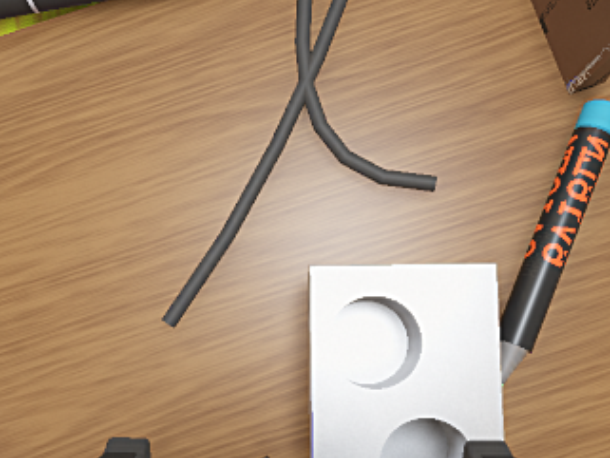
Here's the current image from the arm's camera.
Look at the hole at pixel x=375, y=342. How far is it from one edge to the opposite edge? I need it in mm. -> 27 mm.
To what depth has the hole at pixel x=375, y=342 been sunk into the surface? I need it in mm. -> 26 mm.
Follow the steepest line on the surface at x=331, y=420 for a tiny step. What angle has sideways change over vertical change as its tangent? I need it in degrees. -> 90 degrees.
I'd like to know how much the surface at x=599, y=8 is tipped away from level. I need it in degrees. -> 90 degrees.
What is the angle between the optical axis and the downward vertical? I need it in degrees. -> 10 degrees.
